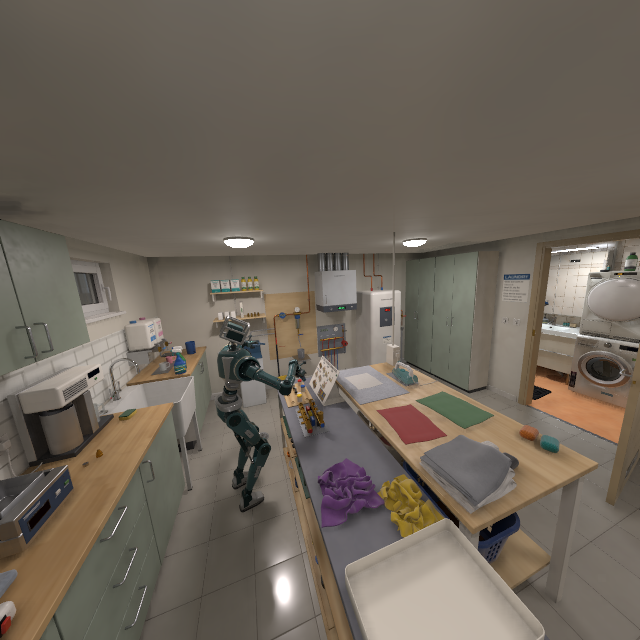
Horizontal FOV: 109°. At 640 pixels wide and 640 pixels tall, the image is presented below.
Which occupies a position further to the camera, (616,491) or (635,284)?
(635,284)

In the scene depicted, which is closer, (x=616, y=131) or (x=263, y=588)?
(x=616, y=131)

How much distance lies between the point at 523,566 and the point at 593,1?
2127 millimetres

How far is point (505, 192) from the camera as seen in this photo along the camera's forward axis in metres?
1.190

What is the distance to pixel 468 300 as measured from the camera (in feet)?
10.355

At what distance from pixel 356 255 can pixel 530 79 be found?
3.534 meters

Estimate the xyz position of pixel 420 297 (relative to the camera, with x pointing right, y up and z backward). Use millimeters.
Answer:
(1800, 403, -4017)

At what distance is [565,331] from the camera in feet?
11.203

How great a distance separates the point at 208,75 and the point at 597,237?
3.481 metres

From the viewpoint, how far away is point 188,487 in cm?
199.5

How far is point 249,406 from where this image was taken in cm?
328.2

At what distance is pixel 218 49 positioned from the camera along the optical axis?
1.278 ft

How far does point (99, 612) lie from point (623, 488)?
3468mm

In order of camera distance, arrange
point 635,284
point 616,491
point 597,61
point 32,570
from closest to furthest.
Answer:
point 597,61, point 32,570, point 616,491, point 635,284

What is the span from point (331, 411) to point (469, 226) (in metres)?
2.039

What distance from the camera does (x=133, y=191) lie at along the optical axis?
0.944 m

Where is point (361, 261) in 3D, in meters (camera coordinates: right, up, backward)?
(0.741, 1.045, -4.006)

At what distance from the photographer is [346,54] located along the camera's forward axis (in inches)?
16.12

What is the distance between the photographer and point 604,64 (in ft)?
1.499

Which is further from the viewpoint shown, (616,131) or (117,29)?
(616,131)

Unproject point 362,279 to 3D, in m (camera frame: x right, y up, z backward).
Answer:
(0.771, 0.735, -4.068)

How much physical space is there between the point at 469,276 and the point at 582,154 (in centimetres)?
253.6

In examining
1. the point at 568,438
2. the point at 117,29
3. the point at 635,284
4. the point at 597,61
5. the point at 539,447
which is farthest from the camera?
the point at 635,284
